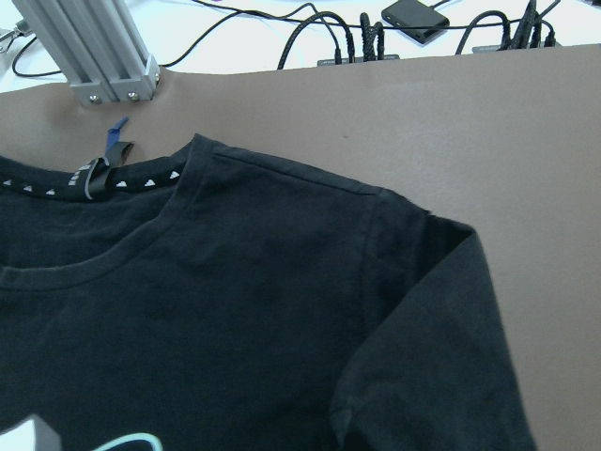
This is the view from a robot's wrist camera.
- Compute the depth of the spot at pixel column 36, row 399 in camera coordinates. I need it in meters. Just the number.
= 0.252
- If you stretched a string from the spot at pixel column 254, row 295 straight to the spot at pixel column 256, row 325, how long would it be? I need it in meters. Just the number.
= 0.019
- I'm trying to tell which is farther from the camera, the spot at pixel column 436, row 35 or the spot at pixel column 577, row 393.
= spot at pixel column 436, row 35
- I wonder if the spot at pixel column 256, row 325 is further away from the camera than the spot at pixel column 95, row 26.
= No.
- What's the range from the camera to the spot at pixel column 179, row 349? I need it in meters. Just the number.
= 0.259
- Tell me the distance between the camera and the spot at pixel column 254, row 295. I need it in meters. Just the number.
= 0.272
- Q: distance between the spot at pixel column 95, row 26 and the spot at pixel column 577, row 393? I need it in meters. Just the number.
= 0.377
